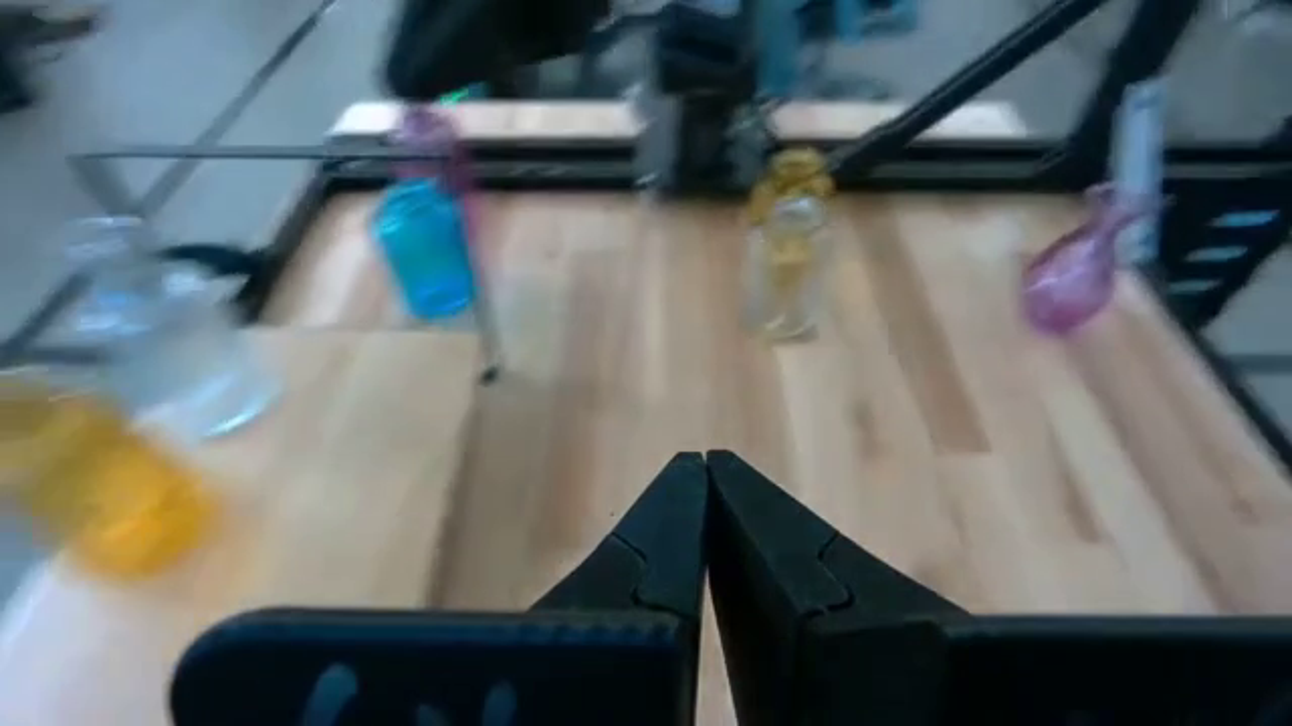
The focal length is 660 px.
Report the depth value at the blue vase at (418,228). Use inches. Approximately 18.5 inches.
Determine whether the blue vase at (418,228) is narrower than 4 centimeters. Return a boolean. false
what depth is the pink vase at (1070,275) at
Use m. Maybe 0.470 meters.
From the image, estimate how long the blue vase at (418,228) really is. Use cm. I'd put the blue vase at (418,228) at 10.5 centimeters.
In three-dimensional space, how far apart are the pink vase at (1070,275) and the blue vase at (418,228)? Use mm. I'd say 473 millimeters.
